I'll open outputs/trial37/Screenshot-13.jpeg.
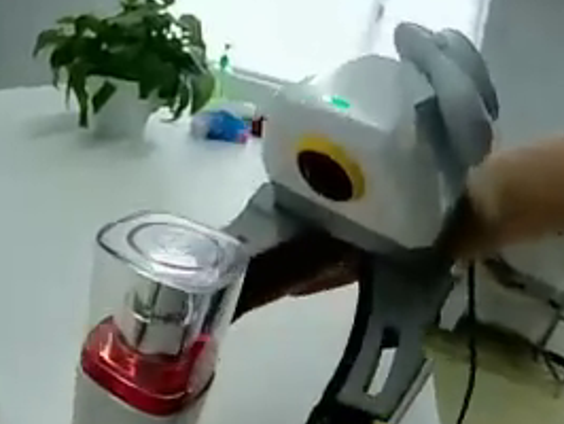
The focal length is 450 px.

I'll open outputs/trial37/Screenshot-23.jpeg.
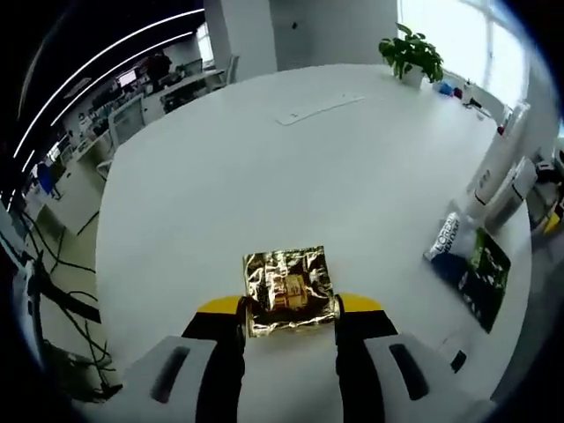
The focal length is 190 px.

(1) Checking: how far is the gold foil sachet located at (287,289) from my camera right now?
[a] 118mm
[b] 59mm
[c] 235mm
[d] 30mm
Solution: a
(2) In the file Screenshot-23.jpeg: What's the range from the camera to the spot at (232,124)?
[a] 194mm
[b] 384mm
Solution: b
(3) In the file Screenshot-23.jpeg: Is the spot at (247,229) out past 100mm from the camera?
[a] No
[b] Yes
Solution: b
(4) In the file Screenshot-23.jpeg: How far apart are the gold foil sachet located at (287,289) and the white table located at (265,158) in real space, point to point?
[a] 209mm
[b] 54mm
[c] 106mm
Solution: a
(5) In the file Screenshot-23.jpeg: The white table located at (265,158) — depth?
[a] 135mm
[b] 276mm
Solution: b
